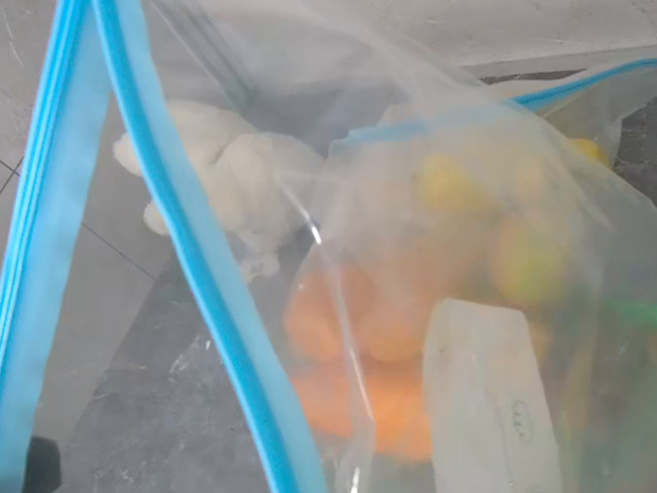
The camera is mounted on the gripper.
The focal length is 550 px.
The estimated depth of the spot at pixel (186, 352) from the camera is 583 mm.
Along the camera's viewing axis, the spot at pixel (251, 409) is 78 mm out.
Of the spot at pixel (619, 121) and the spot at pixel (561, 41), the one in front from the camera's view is the spot at pixel (619, 121).
